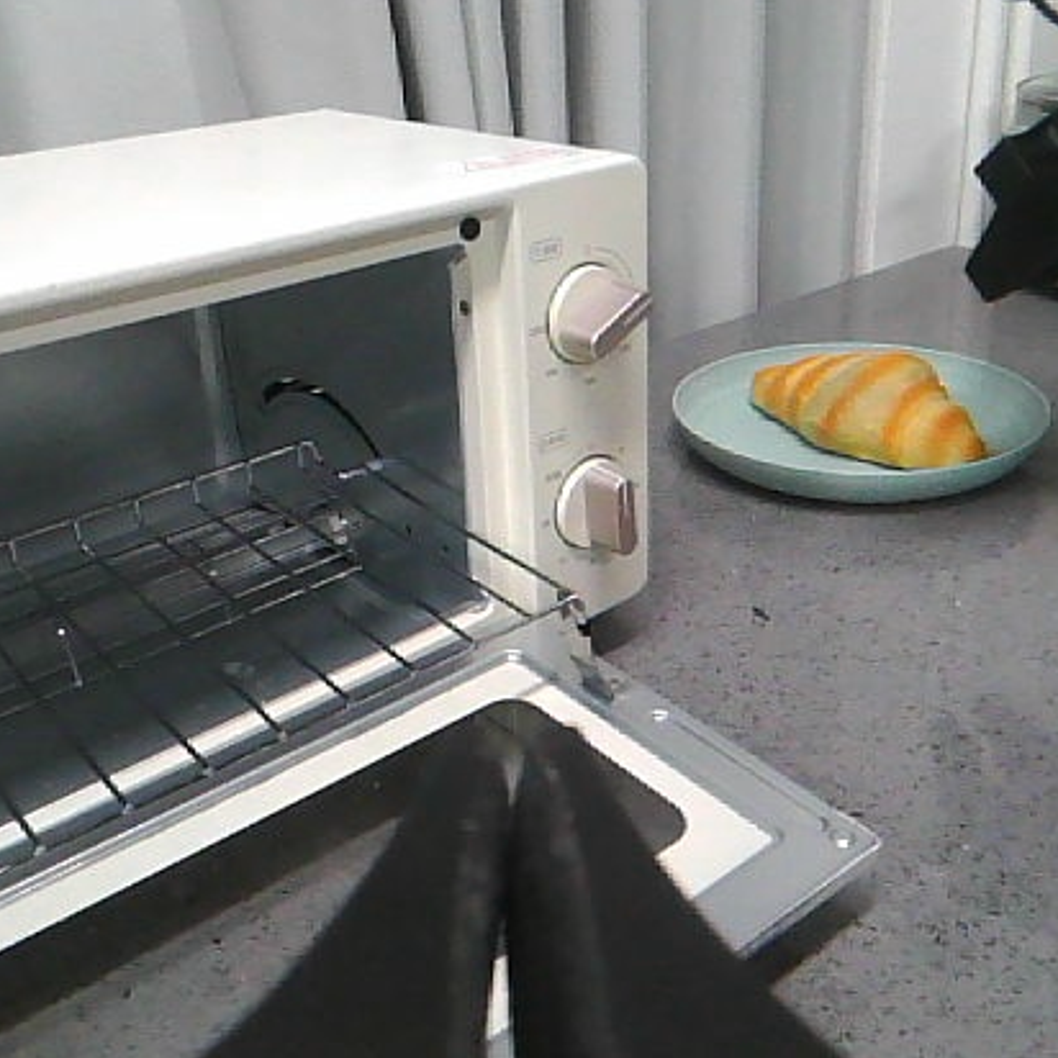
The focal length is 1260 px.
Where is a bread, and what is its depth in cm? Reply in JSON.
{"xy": [882, 407], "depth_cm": 65.8}
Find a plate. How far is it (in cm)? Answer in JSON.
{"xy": [745, 442], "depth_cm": 69.2}
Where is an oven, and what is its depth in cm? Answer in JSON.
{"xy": [145, 481], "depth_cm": 53.7}
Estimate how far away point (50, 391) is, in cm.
49.8
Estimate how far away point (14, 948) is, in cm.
39.4
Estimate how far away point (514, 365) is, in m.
0.423
